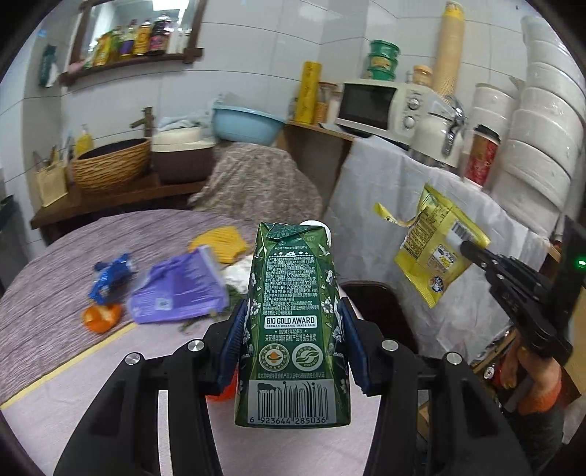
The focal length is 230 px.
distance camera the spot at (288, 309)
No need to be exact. 10 centimetres.
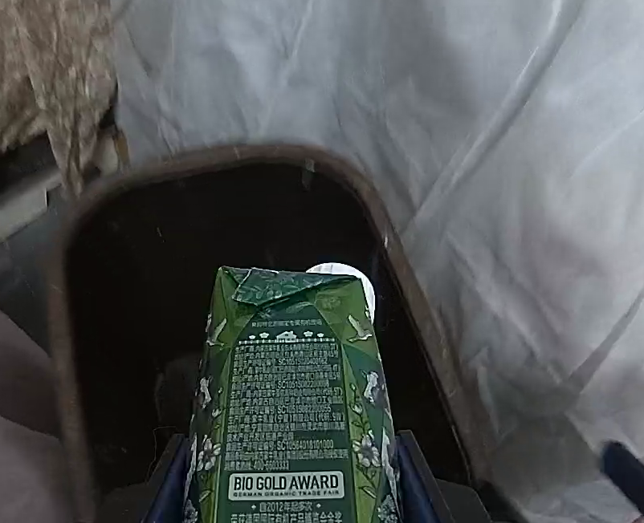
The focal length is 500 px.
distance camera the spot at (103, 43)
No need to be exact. 68 centimetres.
